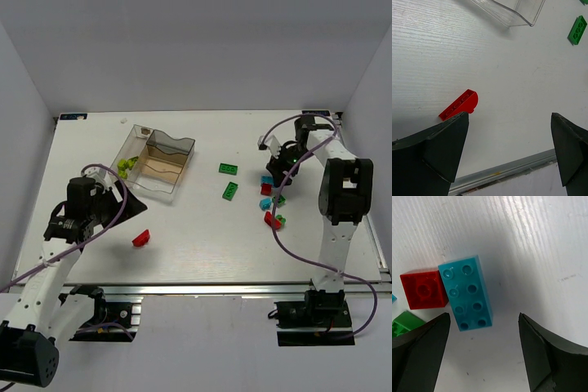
Operator: What's the spacing between the jaw tips and the red wedge at <459, 105>? [millimetres]
Robot: 122 mm
